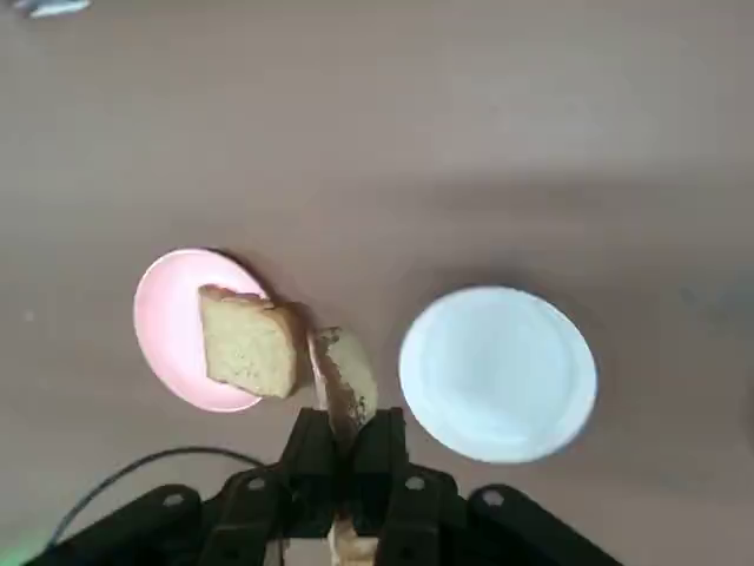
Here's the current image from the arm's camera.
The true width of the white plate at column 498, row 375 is nineteen centimetres.
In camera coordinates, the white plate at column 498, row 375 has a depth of forty-five centimetres.
